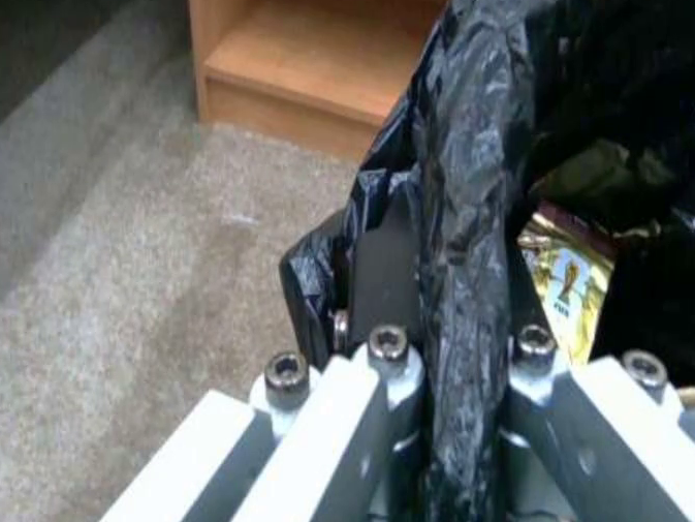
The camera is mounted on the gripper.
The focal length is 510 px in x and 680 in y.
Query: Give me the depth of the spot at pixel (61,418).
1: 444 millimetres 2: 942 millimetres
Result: 1: 444 millimetres
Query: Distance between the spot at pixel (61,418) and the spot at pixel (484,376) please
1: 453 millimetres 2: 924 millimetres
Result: 1: 453 millimetres
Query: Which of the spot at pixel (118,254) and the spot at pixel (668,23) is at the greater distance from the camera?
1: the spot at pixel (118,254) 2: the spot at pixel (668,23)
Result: 1: the spot at pixel (118,254)
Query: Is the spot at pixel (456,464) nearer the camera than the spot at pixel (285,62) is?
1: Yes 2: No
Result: 1: Yes
